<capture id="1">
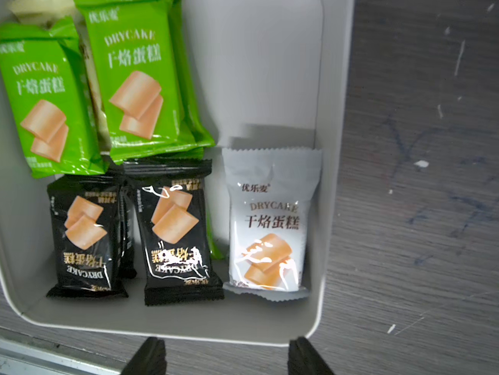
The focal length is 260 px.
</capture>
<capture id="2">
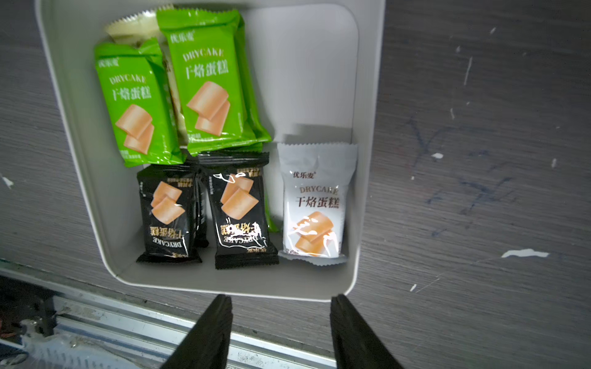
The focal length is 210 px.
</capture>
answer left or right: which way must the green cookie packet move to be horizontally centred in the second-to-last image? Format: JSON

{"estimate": "right"}

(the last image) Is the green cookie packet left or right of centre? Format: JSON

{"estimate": "left"}

